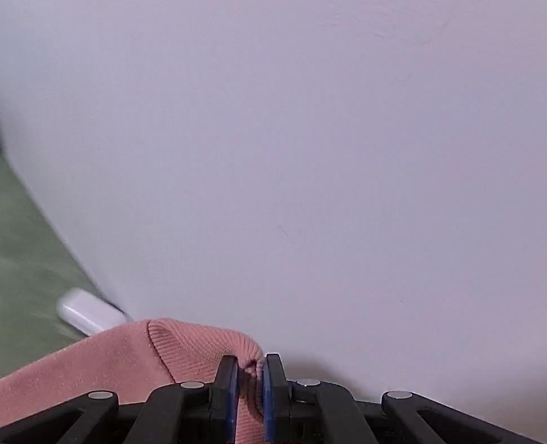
Prompt: What distance separates the spot at (39, 198) from the spot at (292, 439), in m? Reply in plain English.
Response: It comes to 0.661 m.

Prompt: Can you estimate how far the spot at (85, 264) is from the spot at (5, 194), in m? Reply in plain English.
Response: About 0.331 m apart.

Prompt: the spot at (39, 198) vs the spot at (106, 291), which is further away
Reply in plain English.
Response: The spot at (39, 198).

Prompt: Depth to the spot at (85, 264), please. I need it in m. Reply in plain English.
Response: About 0.504 m from the camera.

Prompt: Let me know the depth of the spot at (119, 306). I need it in m. Reply in plain English.
Response: Looks like 0.457 m.

Prompt: Out of the spot at (5, 194) and the spot at (292, 439), which is closer in? Reply in plain English.
Response: The spot at (292, 439), it seems.

Prompt: What's the distance between the spot at (106, 291) and the spot at (119, 306), in m? Reply in plain English.
Response: It's about 0.030 m.

